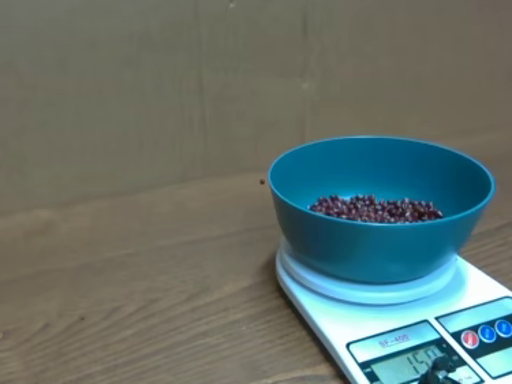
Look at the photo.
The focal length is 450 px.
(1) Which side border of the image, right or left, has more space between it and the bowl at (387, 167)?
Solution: left
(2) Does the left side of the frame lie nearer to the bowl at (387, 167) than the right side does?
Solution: no
